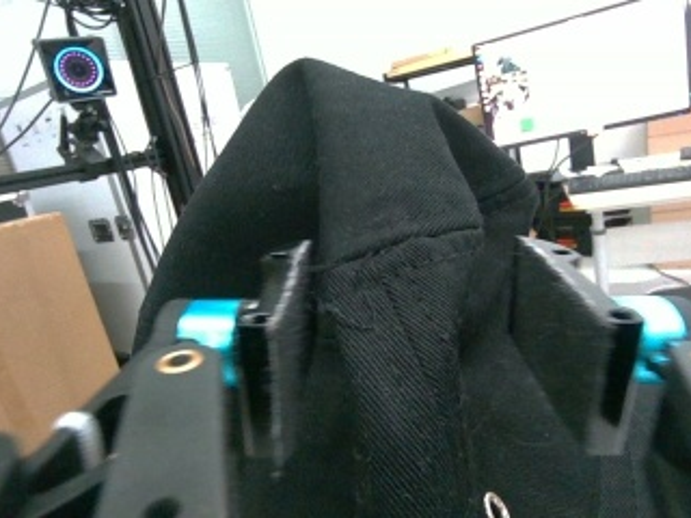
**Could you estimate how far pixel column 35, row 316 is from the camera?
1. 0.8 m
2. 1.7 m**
2

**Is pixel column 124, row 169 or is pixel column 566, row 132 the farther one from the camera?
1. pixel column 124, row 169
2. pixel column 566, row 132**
2

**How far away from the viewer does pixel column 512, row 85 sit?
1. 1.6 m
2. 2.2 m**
1

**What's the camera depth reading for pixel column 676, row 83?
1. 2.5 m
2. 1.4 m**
2

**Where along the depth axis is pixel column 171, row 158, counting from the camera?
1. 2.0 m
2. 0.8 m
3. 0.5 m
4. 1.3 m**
4

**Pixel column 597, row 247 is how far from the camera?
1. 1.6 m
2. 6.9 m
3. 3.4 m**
1

